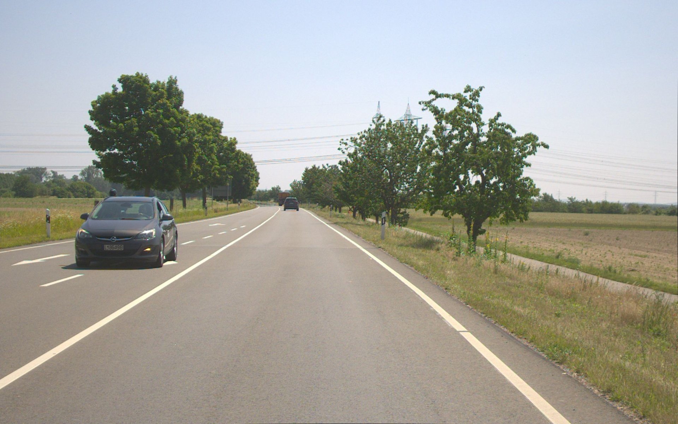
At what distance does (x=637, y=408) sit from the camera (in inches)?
346

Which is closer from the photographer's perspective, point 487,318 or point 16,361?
point 16,361

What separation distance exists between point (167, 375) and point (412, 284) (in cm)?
1107

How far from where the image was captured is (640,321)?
51.9ft

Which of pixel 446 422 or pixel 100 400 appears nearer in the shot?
pixel 446 422

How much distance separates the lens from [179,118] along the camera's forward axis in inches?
3147

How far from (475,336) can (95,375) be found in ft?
15.6

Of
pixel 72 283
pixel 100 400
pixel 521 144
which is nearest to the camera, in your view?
pixel 100 400

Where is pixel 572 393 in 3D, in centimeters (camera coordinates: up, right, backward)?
(-145, 185, -949)

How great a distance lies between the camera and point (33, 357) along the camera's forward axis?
11361 millimetres

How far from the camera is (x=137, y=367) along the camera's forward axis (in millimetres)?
10704

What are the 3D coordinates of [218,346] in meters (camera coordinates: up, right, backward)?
(-1.40, -1.20, -12.28)

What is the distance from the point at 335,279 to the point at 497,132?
20635 millimetres

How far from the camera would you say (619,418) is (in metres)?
8.38

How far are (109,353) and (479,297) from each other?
25.1ft

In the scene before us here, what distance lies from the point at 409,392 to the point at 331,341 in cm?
336

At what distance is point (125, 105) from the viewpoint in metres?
78.7

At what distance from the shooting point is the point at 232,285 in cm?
2038

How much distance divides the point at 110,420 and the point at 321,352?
3924 mm

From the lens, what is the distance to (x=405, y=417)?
8.41 m

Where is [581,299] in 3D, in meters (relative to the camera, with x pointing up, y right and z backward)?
(-1.45, 3.90, -19.31)

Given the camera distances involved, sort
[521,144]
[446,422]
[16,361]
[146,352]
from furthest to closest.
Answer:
1. [521,144]
2. [146,352]
3. [16,361]
4. [446,422]
